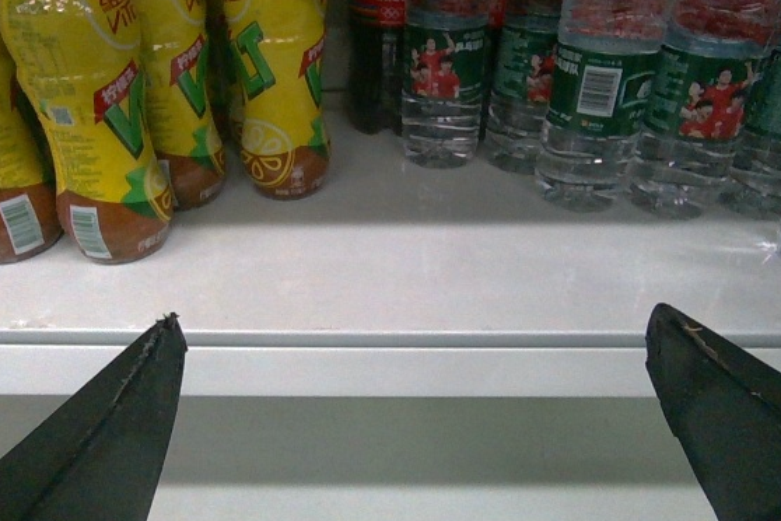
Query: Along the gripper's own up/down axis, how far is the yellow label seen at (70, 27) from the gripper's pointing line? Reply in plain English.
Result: 1.3 centimeters up in the tool frame.
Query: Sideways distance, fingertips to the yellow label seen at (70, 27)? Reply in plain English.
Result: About 14.9 centimeters left.
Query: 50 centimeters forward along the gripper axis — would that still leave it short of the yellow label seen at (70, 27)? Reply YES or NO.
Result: NO.
